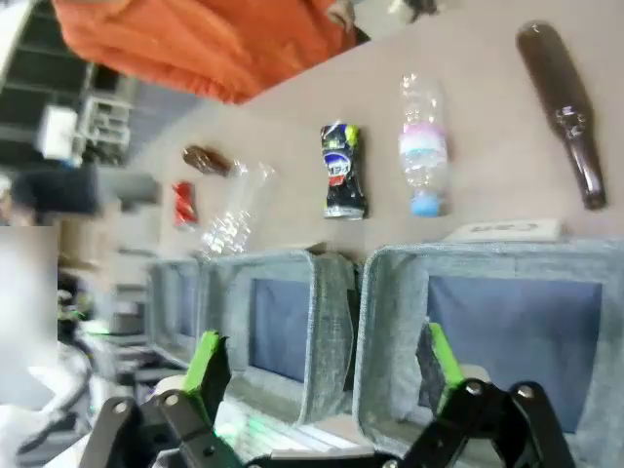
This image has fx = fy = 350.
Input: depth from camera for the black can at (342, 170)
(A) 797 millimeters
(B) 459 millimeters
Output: (B) 459 millimeters
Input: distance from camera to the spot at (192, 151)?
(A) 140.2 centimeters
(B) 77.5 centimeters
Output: (B) 77.5 centimeters
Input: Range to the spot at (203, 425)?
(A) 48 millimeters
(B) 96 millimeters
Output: (B) 96 millimeters
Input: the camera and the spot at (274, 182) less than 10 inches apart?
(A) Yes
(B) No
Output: (B) No
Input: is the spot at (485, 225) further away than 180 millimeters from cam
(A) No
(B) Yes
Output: (B) Yes
